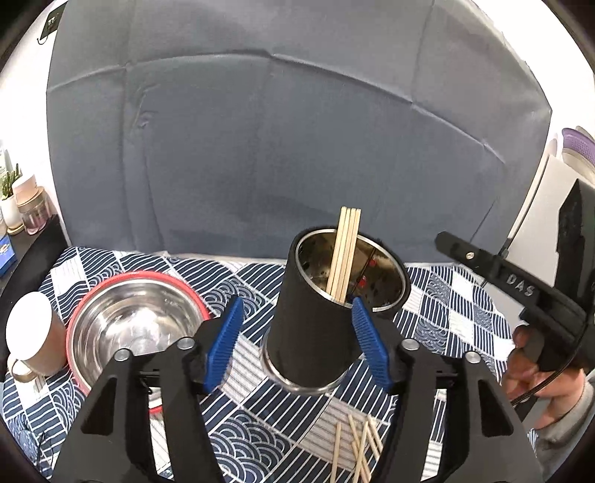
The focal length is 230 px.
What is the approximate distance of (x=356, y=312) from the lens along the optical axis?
0.384 feet

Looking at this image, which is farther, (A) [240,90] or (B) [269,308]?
(B) [269,308]

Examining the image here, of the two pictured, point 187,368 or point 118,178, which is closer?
point 187,368

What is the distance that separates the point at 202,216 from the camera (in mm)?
323

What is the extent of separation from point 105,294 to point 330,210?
346mm

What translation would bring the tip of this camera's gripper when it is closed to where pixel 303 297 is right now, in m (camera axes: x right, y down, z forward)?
(0.005, 0.005, 0.029)

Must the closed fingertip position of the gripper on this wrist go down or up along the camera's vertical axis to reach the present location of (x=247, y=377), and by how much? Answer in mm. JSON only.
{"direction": "down", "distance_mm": 124}

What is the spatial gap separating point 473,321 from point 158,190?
64.5 centimetres

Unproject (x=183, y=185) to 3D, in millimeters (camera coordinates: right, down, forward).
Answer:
(-159, -80, 288)

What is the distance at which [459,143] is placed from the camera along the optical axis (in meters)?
0.308

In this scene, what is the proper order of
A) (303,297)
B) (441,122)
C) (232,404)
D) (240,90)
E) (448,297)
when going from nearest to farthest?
(303,297)
(232,404)
(240,90)
(441,122)
(448,297)

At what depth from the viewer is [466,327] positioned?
0.354 m

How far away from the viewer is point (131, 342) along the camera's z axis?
0.204 metres

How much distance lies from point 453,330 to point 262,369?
13.98 inches

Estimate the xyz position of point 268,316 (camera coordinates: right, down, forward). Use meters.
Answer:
(-0.039, 0.105, 0.311)

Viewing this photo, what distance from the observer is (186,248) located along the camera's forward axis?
0.352 metres

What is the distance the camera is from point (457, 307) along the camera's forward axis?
1.314 ft

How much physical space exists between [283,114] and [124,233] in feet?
1.038

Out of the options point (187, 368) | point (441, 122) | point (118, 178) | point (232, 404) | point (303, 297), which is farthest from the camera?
point (441, 122)

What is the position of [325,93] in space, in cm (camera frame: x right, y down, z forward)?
(3.7, -18.7, 24.5)

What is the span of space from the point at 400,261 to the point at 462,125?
0.308 meters

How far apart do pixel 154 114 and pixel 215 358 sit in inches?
11.64

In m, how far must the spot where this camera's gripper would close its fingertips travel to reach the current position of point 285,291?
0.051

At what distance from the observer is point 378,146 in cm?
30.0

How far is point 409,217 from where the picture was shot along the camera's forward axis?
395mm

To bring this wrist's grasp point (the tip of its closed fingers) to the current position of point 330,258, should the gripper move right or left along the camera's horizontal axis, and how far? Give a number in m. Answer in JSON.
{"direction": "right", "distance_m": 0.035}
